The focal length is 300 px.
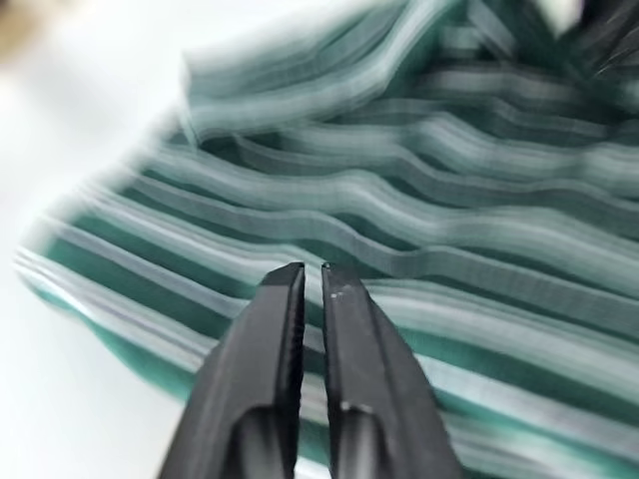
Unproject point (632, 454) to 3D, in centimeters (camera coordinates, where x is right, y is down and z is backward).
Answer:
(8.5, 5.4, -8.0)

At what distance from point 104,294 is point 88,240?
32 millimetres

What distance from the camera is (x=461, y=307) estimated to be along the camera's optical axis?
4.21 inches

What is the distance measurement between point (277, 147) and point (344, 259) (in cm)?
7.8

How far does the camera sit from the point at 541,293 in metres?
0.107

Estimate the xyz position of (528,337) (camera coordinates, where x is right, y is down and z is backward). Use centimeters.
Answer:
(6.8, 2.7, -10.0)

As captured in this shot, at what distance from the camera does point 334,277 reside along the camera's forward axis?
76 mm

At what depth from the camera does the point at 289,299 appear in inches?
2.73

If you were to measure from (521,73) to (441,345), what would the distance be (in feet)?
0.503

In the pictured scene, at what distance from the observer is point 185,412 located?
0.184 ft

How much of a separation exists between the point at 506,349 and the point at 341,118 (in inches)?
5.35

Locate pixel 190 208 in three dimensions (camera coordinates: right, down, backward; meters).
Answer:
(-0.063, -0.023, -0.145)

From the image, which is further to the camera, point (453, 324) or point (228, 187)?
point (228, 187)

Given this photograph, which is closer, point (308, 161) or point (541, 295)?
point (541, 295)

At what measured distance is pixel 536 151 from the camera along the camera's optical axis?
0.459 feet

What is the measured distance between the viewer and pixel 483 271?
113 millimetres

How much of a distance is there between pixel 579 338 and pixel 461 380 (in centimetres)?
4.2

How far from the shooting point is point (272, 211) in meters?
0.141

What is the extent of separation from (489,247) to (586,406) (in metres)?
0.057

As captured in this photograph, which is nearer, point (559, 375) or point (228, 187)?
point (559, 375)

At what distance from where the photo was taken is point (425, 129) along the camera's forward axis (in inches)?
5.97
